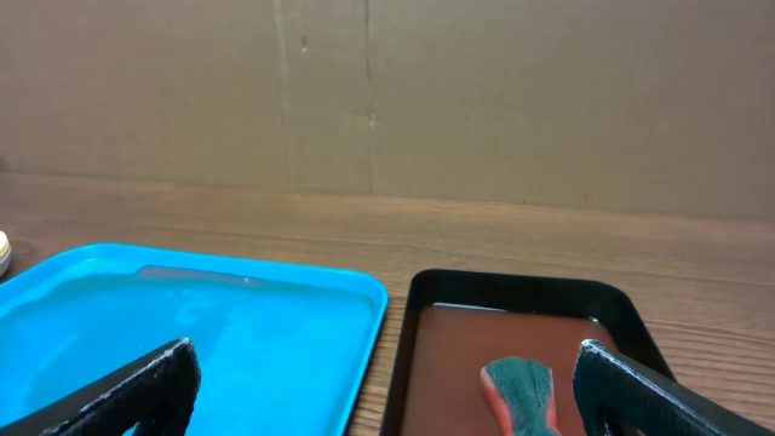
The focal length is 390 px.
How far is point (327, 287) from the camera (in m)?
0.42
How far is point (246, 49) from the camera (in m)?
0.61
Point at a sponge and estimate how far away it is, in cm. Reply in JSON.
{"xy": [515, 377], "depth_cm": 27.3}
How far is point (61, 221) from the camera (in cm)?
59.5
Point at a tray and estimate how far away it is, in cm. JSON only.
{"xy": [279, 320], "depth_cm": 37.5}
